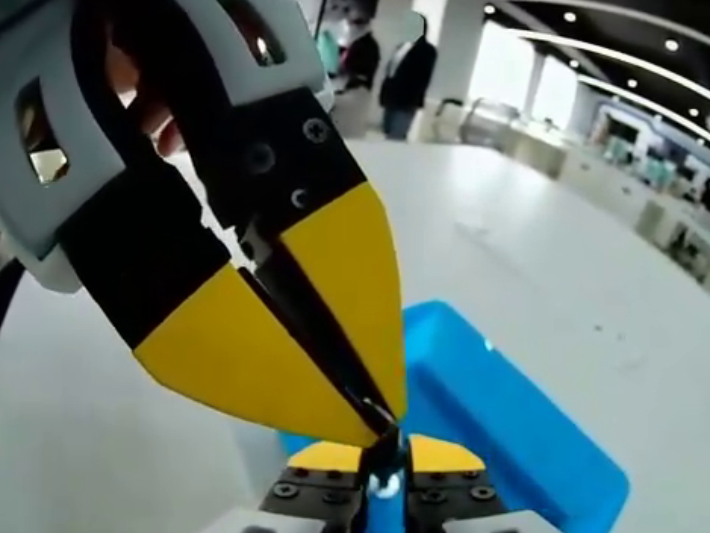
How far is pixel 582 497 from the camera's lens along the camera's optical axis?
4.16 inches

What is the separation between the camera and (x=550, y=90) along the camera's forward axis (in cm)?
382.1

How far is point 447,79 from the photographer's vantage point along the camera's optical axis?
3.12 metres

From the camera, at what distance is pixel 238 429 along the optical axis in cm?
16.4

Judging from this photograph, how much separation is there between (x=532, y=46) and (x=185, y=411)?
5.38 m

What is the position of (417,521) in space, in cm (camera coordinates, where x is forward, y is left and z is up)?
(5.4, -1.2, -5.8)

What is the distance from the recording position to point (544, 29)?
9.667 feet

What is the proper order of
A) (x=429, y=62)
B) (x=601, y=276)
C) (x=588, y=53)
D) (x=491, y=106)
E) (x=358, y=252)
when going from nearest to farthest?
(x=358, y=252), (x=601, y=276), (x=429, y=62), (x=491, y=106), (x=588, y=53)

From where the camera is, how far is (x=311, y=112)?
0.06 m

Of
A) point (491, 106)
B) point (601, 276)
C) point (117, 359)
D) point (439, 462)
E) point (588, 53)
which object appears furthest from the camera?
point (588, 53)

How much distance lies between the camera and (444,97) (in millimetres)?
3252

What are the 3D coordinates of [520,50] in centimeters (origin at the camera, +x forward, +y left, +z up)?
(340.4, -229.0, 317.9)

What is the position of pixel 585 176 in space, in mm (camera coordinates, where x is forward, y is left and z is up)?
(1888, -1712, 701)

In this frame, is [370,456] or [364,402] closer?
[364,402]

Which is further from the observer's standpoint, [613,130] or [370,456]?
[613,130]

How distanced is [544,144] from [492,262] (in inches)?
100.88

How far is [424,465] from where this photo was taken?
0.08 meters

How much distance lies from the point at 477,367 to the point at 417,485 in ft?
0.40

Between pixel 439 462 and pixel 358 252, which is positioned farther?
pixel 439 462

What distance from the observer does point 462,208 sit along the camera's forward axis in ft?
1.59

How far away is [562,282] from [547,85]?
5242mm

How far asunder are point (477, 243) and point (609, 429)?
0.28 meters

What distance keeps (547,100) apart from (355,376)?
18.231 ft
